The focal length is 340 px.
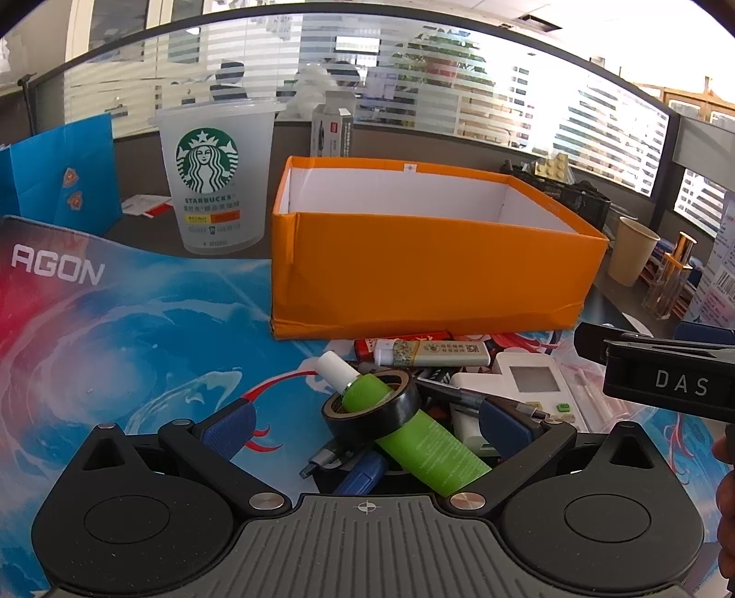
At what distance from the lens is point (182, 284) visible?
312mm

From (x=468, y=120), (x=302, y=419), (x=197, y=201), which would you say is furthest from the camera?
(x=468, y=120)

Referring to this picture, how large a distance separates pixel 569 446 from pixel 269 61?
620mm

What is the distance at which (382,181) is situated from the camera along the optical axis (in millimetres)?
382

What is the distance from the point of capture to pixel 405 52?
42.6 cm

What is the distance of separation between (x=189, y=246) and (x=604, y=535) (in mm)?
436

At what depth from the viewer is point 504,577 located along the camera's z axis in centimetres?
3.9

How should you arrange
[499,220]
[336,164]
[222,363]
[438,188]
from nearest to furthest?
[222,363] → [336,164] → [438,188] → [499,220]

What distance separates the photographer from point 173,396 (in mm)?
204

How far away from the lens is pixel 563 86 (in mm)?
429

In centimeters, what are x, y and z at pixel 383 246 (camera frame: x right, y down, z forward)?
(1.0, -4.7, 22.2)

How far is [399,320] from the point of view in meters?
0.26

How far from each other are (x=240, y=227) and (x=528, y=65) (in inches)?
20.91

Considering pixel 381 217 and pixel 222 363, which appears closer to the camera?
pixel 381 217

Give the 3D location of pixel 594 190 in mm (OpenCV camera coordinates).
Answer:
(410, -232, 495)

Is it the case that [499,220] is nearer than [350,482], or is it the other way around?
[350,482]

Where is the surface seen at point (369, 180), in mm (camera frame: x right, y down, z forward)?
(0, -160, 379)

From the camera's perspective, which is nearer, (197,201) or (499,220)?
(197,201)

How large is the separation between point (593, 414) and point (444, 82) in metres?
0.52

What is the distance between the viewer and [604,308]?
35.4cm

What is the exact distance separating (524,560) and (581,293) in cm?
30.1

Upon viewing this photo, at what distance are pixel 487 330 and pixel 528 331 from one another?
0.05 metres

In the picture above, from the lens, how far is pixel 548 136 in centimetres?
49.0
